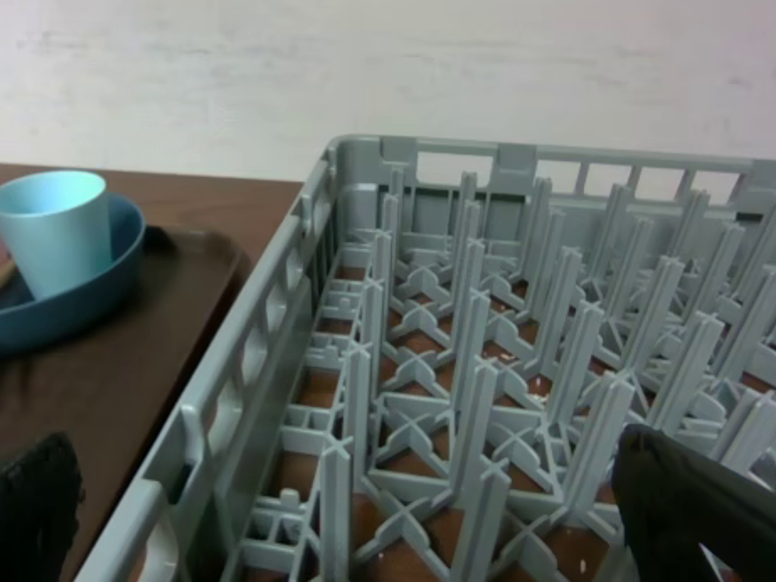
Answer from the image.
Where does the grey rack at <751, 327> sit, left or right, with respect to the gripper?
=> Right.
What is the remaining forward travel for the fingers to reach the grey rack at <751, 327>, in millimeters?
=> 202 mm.
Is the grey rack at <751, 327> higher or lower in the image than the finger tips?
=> Higher.
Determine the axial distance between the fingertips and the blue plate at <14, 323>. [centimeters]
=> 22.1 cm.
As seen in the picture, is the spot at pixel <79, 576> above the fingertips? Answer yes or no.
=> No.
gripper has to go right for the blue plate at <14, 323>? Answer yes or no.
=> No.
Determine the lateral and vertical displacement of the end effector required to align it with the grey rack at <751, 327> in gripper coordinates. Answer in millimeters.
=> 240 mm right; 85 mm down.
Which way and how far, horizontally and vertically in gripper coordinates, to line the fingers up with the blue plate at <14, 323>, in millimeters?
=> 199 mm left; 95 mm down.
